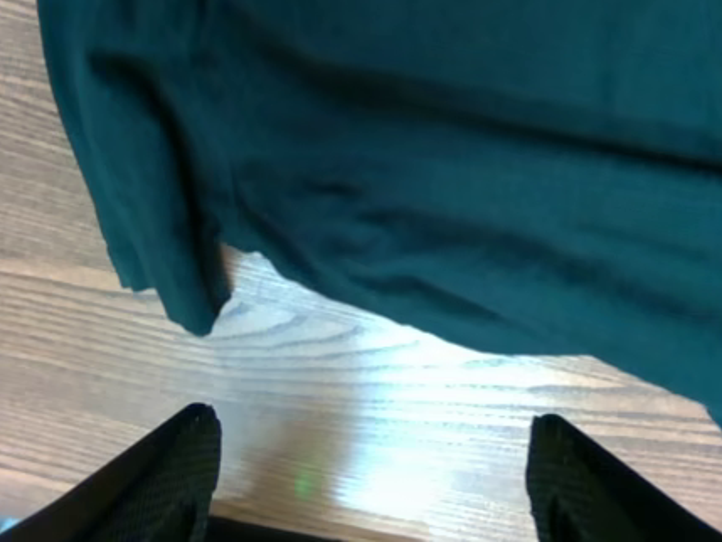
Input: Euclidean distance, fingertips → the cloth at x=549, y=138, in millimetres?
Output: About 169 millimetres.
